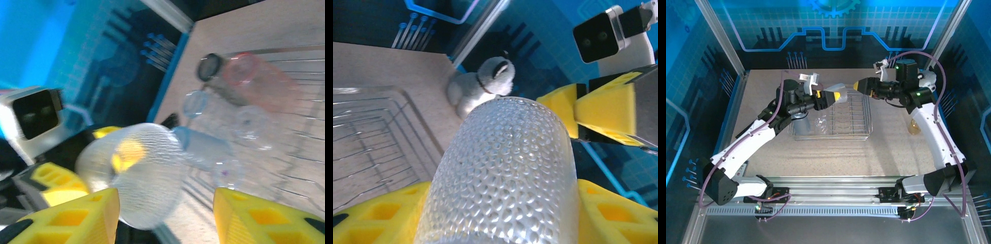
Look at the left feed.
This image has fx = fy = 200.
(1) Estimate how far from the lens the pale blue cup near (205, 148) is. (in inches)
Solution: 15.9 inches
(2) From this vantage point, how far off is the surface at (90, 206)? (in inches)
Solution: 2.8 inches
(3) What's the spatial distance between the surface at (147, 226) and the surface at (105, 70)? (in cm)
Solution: 69.6 centimeters
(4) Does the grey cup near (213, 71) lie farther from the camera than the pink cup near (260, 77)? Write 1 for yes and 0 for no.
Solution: 1
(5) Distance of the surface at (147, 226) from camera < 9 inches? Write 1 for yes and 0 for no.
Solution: 1
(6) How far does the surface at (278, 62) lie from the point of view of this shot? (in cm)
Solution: 46.1 centimeters
